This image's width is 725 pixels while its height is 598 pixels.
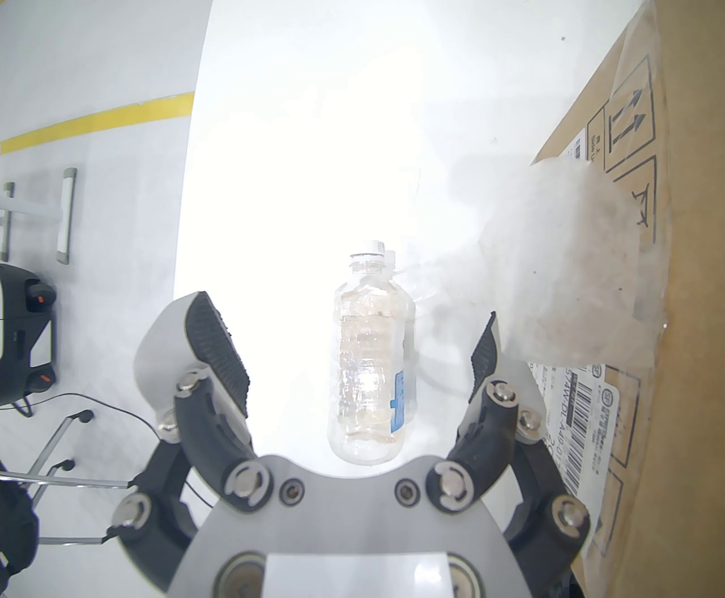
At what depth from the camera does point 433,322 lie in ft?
0.810

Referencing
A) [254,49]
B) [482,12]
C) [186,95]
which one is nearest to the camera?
[482,12]

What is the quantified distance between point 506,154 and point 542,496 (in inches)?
9.99

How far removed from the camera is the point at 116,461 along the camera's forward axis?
118.5 cm

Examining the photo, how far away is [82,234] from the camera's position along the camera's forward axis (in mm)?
1166

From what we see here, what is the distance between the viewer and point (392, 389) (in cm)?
21.1

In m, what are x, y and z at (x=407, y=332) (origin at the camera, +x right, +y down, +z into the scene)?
(0.051, 0.028, 0.254)

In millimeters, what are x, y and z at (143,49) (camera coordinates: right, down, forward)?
(-942, -1135, 1093)

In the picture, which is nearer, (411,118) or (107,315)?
(411,118)

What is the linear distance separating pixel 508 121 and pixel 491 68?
0.053 meters

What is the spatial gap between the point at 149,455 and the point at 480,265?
153.0cm

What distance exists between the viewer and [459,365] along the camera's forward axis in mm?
242

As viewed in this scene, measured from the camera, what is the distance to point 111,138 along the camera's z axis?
1125mm

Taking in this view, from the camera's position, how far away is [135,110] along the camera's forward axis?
3.596 feet

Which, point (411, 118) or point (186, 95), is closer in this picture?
point (411, 118)

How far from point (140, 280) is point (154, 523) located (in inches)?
52.77

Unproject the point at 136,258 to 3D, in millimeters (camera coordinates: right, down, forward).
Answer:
(-908, -182, 1098)

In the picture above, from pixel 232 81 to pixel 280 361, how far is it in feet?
1.069

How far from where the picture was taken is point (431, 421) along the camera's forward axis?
249 mm

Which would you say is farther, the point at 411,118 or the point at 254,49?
the point at 254,49

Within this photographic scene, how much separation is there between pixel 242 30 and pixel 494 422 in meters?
0.449

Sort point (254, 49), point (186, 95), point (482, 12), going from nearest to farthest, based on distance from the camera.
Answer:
point (482, 12)
point (254, 49)
point (186, 95)

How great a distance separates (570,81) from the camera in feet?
0.690
